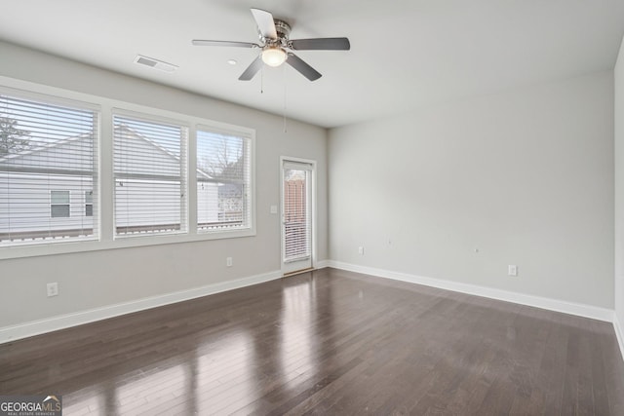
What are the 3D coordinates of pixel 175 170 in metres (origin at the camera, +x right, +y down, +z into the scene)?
(-1.81, -0.51, 4.07)

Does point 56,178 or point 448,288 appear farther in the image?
point 448,288

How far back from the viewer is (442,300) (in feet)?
13.4

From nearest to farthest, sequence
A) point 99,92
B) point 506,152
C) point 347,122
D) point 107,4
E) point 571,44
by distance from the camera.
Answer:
point 107,4 < point 571,44 < point 99,92 < point 506,152 < point 347,122

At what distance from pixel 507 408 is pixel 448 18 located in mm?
2863

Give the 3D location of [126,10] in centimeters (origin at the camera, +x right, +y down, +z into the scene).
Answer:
(-145, -154, 238)

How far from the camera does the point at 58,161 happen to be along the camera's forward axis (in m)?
3.15

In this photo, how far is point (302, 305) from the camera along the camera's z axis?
3.90 metres

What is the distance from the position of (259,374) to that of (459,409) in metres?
1.39

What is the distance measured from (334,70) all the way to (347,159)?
2.56m

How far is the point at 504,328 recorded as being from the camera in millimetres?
3205

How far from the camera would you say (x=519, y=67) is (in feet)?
11.0

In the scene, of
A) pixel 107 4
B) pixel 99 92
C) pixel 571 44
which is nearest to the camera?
pixel 107 4

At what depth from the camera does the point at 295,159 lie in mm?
5570

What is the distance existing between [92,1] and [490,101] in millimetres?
4495

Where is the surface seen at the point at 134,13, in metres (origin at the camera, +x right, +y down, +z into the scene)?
(-1.41, -1.54, 2.42)

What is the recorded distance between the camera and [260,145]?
501 cm

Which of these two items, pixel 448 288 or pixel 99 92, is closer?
pixel 99 92

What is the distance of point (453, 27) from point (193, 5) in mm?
2122

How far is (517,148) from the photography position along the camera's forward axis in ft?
13.0

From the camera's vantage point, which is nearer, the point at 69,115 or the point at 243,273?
the point at 69,115

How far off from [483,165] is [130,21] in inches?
172

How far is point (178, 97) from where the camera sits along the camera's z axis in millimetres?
4062
